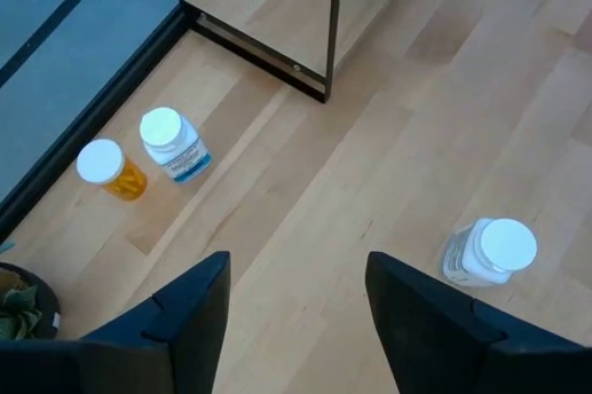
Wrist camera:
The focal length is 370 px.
Q: With the picture turned half a revolution, where would the white cap near (x=99, y=165) lie relative to the gripper, right or left?
A: right
Q: Turning the photo upside down by flipping it top to bottom, on which side would the white cap near (x=99, y=165) appear, left or right?
A: left
